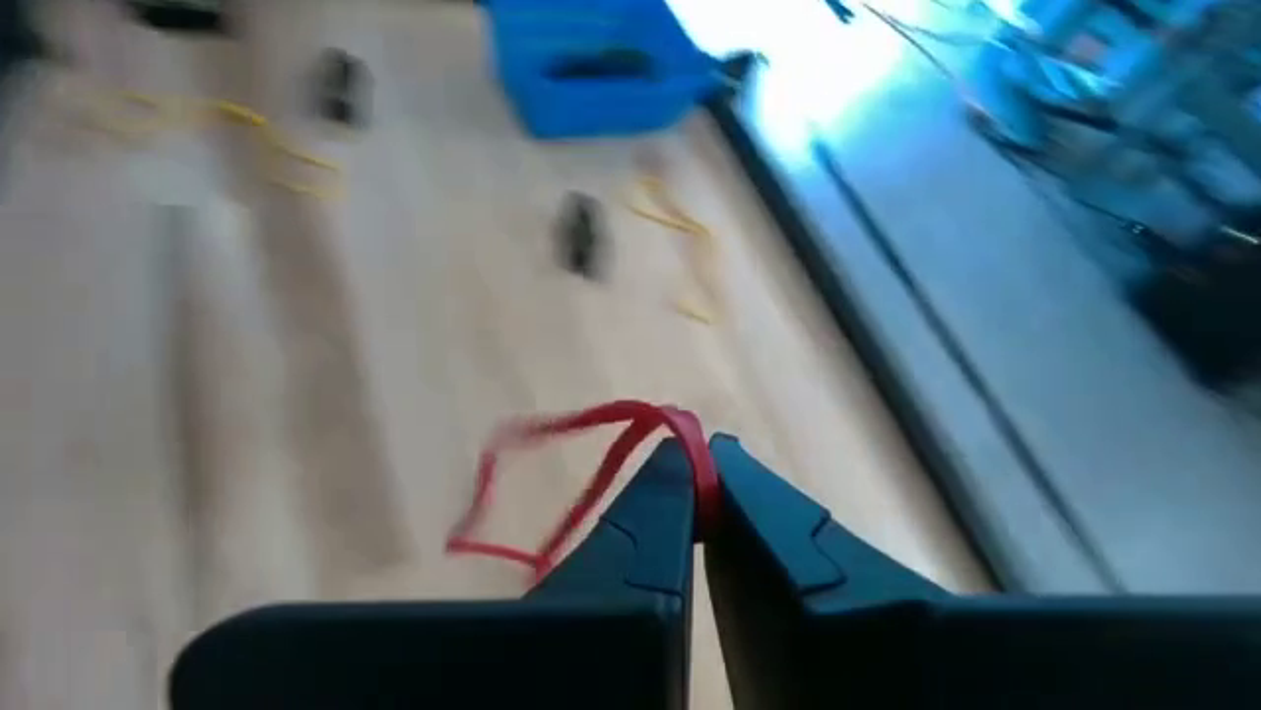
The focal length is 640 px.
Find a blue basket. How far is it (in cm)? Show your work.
Position in the image: (544, 30)
Endpoints: (495, 69), (716, 69)
Apparent span = 716 - 495 = 221 px
Physical span ≈ 16.9 cm
Distance = focal length × physical span / apparent span = 640 × 16.9 / 221 = 48.9 cm
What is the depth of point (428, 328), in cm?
36.2
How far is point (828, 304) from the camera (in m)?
0.481
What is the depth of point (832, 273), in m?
0.480
